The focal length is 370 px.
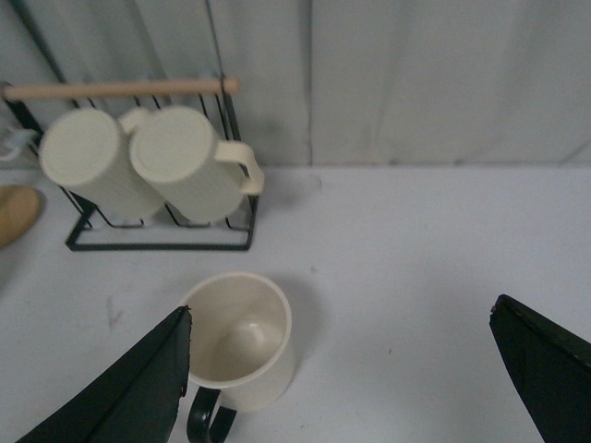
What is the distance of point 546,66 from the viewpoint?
1.243 feet

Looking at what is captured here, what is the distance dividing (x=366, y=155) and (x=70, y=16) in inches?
14.22

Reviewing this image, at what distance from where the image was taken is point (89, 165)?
0.313 meters

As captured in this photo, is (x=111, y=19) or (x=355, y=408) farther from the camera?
(x=111, y=19)

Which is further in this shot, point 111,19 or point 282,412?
point 111,19

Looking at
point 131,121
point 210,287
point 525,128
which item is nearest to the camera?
point 210,287

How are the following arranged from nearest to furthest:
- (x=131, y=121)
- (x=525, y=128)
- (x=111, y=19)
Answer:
(x=131, y=121) → (x=111, y=19) → (x=525, y=128)

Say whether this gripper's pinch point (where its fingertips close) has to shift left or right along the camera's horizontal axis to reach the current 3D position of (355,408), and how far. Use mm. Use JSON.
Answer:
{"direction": "right", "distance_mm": 43}

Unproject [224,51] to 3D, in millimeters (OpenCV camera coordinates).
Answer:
(-73, -180, 376)

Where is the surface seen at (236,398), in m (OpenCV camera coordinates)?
(-0.044, 0.128, 0.272)

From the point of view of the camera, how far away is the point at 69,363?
0.356m

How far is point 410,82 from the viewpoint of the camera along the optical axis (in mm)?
398

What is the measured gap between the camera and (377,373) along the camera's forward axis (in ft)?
1.085

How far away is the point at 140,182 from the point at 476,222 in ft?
1.240

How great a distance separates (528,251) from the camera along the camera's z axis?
40.9 cm

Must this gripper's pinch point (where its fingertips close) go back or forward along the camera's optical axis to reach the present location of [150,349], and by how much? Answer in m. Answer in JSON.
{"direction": "back", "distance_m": 0.020}

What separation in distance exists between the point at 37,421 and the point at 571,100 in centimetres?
62.9

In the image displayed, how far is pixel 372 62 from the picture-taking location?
0.378 m

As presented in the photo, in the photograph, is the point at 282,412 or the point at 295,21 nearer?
the point at 282,412

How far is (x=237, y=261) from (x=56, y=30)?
31.0 cm

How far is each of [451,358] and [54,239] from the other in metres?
0.483

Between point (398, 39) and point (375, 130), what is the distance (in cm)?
11.9

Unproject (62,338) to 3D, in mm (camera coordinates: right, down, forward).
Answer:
(-240, 116, 375)

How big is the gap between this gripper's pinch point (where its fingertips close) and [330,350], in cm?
26.7

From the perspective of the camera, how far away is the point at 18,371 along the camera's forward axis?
0.354 metres

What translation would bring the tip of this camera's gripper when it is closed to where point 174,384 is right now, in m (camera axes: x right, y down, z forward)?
(-0.037, 0.015, -0.013)

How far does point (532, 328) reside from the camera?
0.082 meters
